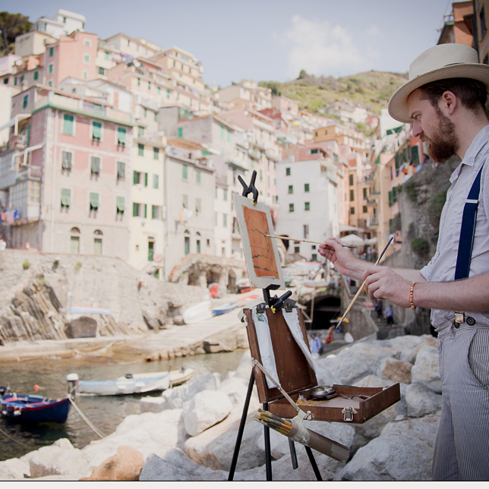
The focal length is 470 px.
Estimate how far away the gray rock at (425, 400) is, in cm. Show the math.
Opposite edges: (404, 399), (441, 399)
True size ≈ 32.7 cm
Size in the image = 441 - 404 = 37 px
Depth = focal length · true size / size in the image = 470 · 32.7 / 37 = 415.4 cm
